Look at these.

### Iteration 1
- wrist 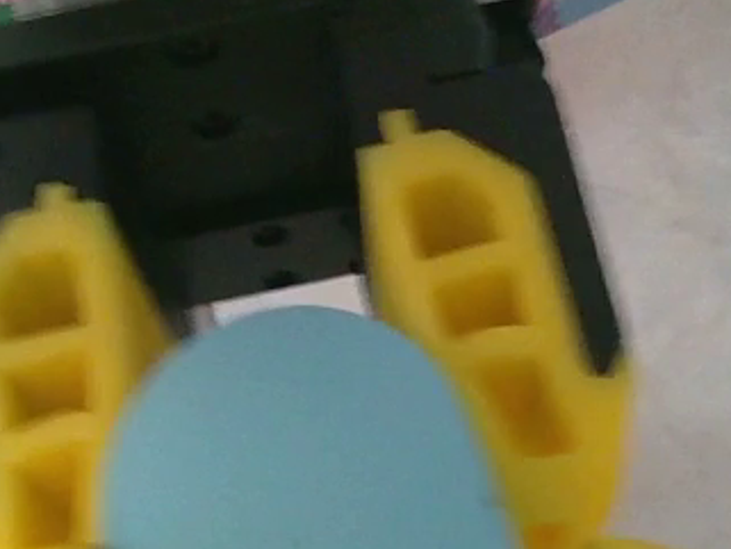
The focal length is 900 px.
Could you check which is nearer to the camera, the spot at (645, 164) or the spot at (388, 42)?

The spot at (388, 42).

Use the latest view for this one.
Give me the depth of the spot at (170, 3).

Roughly 119 mm.


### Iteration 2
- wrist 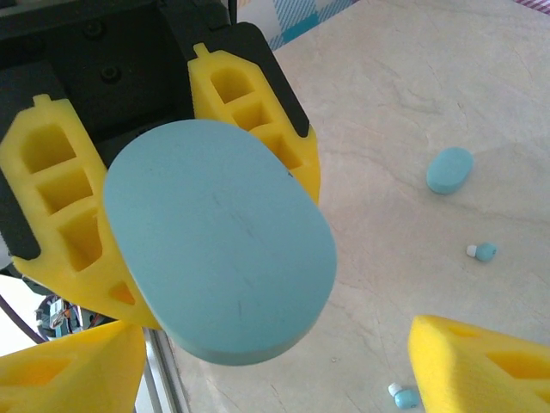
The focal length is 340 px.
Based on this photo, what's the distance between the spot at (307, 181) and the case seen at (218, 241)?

Roughly 37 mm.

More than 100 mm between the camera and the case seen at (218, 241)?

No.


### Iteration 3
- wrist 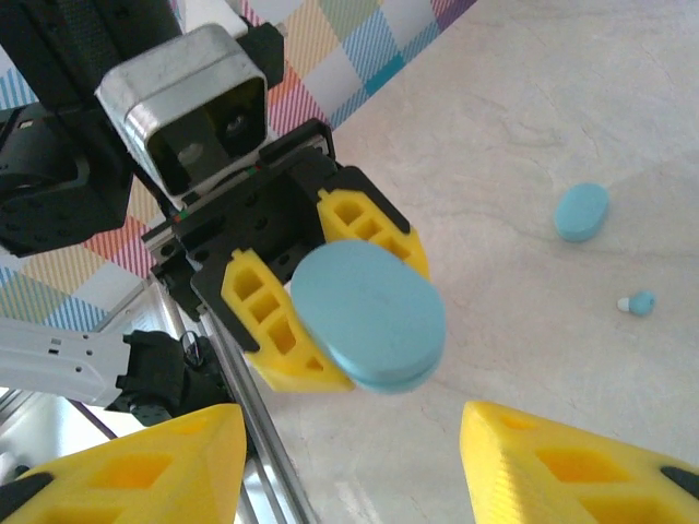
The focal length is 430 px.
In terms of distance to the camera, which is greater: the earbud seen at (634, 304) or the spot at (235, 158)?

The earbud seen at (634, 304).

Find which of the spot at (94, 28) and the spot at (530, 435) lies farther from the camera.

The spot at (94, 28).

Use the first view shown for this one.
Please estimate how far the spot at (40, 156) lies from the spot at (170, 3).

Roughly 27 mm.

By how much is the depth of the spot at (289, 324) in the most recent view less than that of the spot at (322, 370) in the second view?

191 mm.


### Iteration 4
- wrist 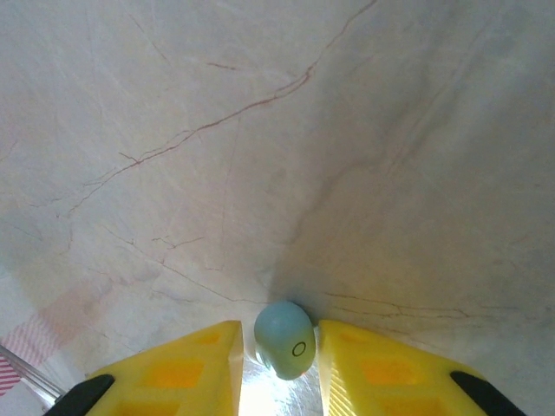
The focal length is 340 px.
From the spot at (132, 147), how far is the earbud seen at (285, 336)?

Roughly 66 mm.

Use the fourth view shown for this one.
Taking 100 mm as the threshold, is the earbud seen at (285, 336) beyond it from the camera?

No.

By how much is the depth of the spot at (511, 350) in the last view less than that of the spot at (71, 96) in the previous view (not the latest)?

132 mm.

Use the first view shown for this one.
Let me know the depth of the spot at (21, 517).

Roughly 100 mm.

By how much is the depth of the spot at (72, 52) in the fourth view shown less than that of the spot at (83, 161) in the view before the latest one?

132 mm.

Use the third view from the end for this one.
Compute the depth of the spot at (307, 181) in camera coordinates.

Roughly 96 mm.

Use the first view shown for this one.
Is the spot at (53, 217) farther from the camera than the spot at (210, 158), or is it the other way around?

The spot at (210, 158).

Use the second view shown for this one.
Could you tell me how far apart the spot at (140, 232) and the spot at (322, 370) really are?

Roughly 334 mm.

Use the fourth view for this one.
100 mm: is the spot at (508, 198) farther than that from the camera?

No.

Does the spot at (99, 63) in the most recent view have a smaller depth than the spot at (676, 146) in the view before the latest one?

Yes.

